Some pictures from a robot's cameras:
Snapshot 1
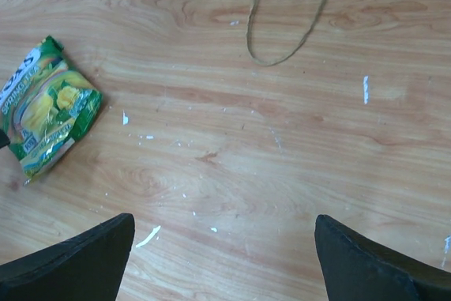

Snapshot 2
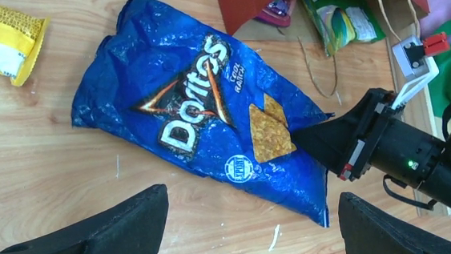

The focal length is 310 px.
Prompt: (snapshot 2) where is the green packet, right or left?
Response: right

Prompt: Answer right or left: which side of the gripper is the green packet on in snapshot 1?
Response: left

